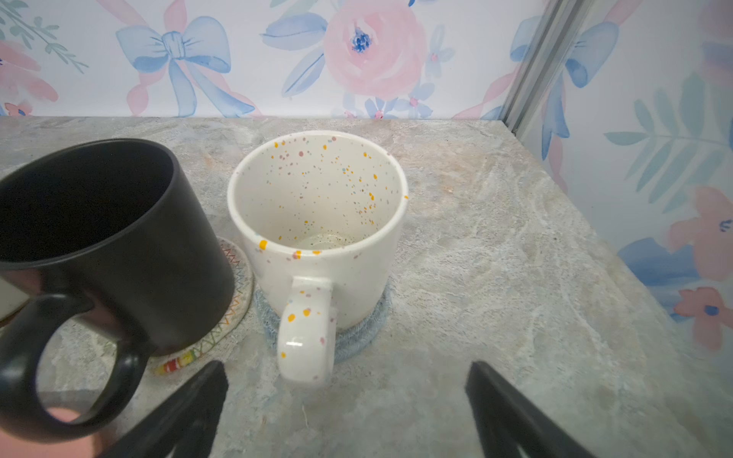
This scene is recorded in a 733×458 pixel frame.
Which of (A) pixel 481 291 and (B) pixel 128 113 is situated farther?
(B) pixel 128 113

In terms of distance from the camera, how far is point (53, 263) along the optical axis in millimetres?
97

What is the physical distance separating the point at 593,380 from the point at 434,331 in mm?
103

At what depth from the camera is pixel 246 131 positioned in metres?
0.362

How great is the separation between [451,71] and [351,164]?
31.8 centimetres

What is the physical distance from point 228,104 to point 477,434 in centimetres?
45.8

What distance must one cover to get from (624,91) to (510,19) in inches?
6.29

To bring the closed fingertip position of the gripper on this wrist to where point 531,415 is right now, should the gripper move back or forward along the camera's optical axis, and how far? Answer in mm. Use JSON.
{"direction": "back", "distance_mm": 29}

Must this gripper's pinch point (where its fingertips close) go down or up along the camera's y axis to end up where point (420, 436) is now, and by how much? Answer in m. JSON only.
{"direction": "down", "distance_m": 0.060}

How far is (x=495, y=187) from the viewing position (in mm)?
296

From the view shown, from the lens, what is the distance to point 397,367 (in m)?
0.171

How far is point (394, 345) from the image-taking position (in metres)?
0.180

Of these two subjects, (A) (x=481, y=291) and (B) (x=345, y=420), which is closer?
(B) (x=345, y=420)

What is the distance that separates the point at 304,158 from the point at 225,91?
30.5cm

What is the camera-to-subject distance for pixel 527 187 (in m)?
0.297

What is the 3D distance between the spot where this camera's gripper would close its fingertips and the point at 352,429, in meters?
0.079

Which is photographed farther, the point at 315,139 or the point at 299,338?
the point at 315,139

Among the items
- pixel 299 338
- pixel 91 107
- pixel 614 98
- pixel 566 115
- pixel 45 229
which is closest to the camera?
pixel 299 338

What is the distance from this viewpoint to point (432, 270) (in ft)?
0.723

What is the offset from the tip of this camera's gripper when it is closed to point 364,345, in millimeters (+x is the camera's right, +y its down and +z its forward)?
(9, 25, 83)

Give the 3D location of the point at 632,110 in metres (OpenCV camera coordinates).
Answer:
(0.306, -0.120, 0.277)

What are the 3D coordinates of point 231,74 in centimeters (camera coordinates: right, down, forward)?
(-17.0, -20.6, 36.7)

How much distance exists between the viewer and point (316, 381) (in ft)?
0.300

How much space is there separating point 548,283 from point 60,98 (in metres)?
0.645

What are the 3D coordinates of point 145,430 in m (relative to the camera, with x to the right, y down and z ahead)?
(-0.051, 0.047, 0.064)

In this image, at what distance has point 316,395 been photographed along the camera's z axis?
0.160m

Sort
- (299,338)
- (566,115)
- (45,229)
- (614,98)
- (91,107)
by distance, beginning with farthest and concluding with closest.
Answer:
(91,107)
(566,115)
(614,98)
(45,229)
(299,338)
